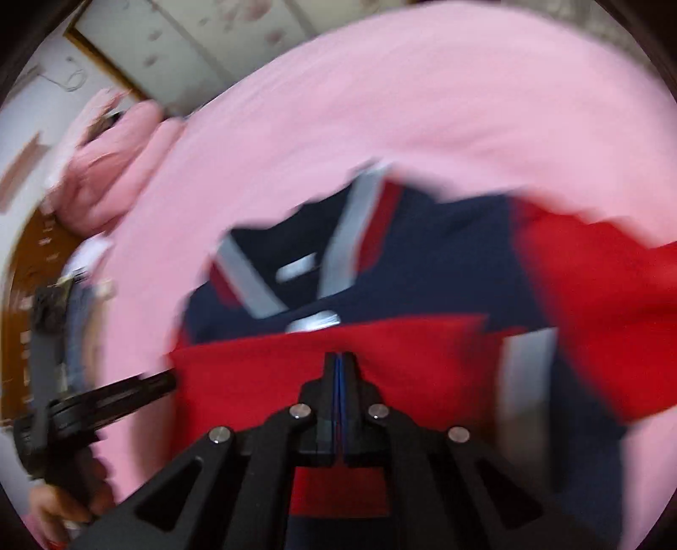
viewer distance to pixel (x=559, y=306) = 0.087 metres
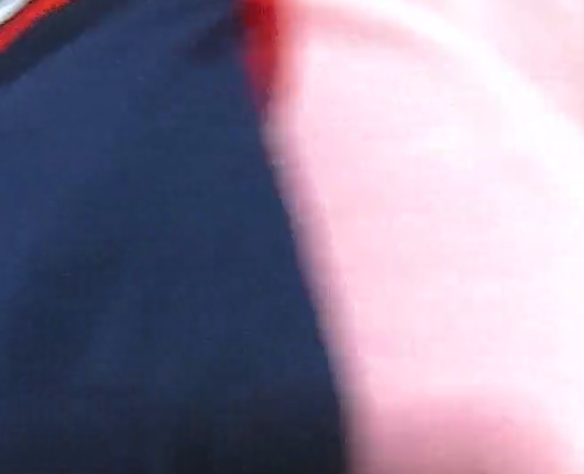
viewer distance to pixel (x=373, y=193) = 0.137 metres
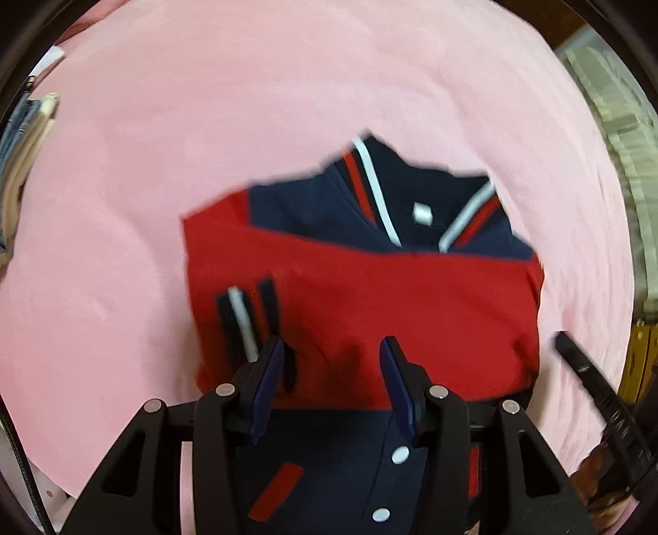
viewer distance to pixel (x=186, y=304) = 0.154 metres
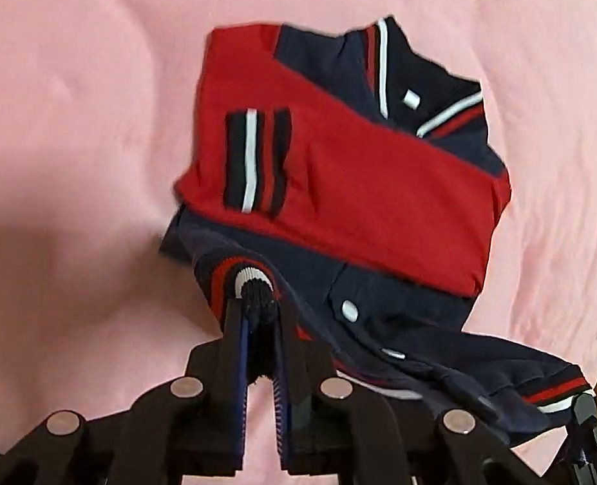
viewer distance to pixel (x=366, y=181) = 0.296 metres
